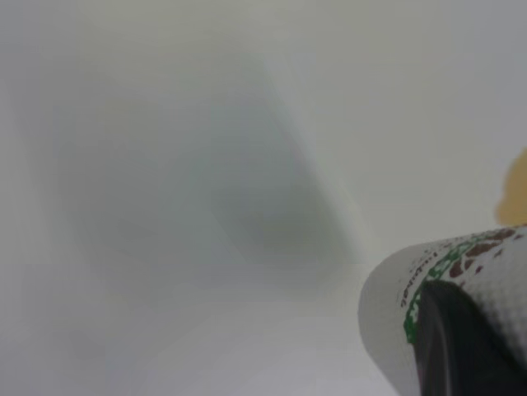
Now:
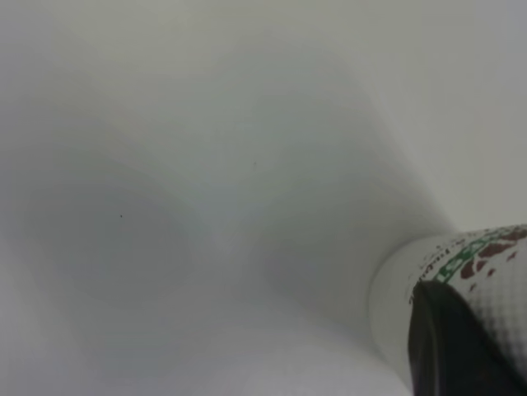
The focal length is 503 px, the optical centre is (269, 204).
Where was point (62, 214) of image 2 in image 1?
[37, 239]
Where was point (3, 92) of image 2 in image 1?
out of view
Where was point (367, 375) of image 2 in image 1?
[253, 347]
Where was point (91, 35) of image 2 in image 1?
[55, 119]
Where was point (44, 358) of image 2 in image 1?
[26, 334]
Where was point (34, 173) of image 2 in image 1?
[18, 213]
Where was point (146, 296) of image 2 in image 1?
[94, 293]
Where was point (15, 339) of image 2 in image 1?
[7, 322]
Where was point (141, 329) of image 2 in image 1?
[91, 316]
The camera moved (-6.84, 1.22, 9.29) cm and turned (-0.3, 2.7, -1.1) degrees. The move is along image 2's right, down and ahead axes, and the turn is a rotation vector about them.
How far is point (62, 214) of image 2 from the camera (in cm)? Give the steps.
In image 1: (37, 239)
Lens distortion: small
With the camera's turn undone = (37, 239) rotated by (0.3, -2.7, 1.1) degrees = (7, 232)
Disparity in x = 7 − 62 = -55 px
Pixels from centre = 7 − 269 = -262 px
Depth = (focal length × move right − pixels from centre × move ahead) / disparity = (503 × (-6.84) − (-262) × 9.29) / (-55) = (-3440.52 − (-2433.98)) / (-55) = -1006.54 / (-55) = 18.3 cm
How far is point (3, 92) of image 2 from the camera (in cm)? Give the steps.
In image 1: out of view, so can't triangulate
Estimated depth ≈ 19.0 cm
